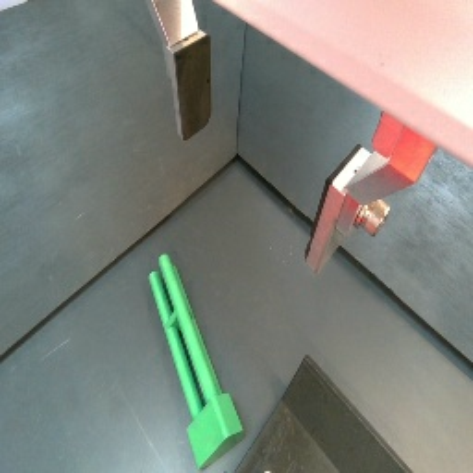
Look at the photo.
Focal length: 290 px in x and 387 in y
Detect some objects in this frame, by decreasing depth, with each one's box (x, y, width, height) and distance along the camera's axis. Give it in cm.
1. black tray: [236, 357, 174, 116]; 24.6 cm
2. green plastic object: [150, 255, 94, 214]; 22.1 cm

